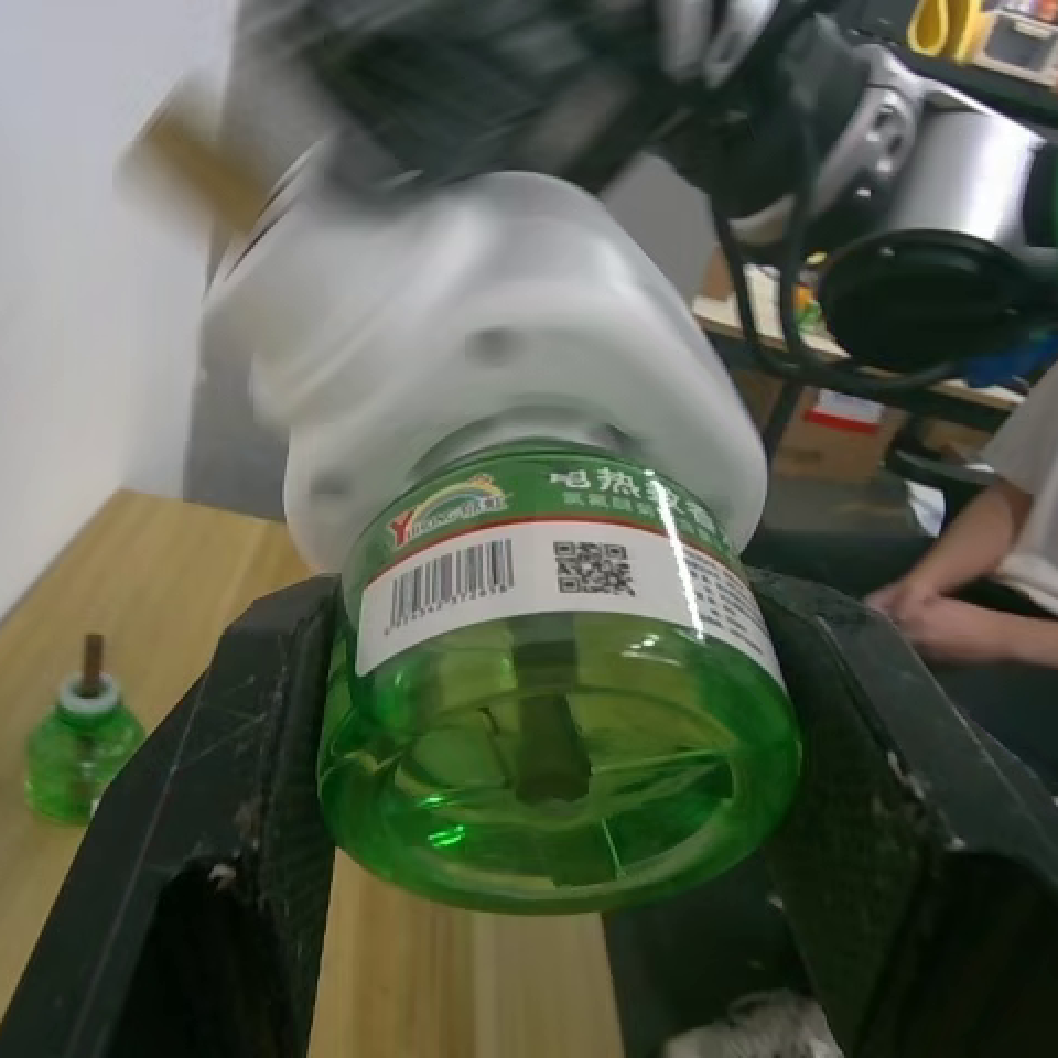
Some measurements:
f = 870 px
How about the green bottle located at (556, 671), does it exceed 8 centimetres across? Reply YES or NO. NO.
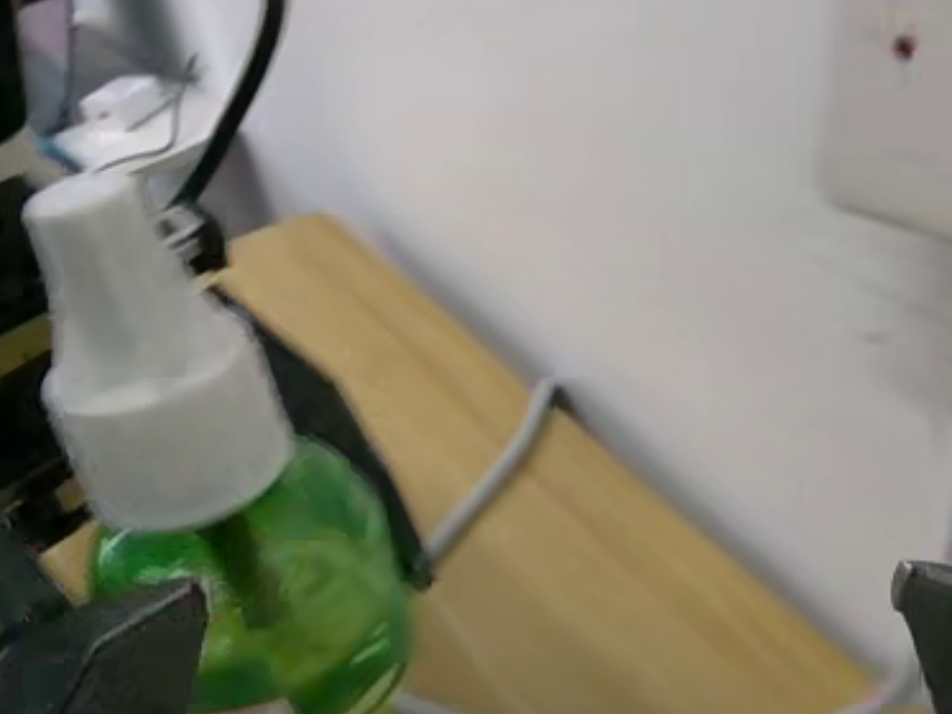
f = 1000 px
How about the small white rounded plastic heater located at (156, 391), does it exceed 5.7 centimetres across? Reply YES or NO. NO.
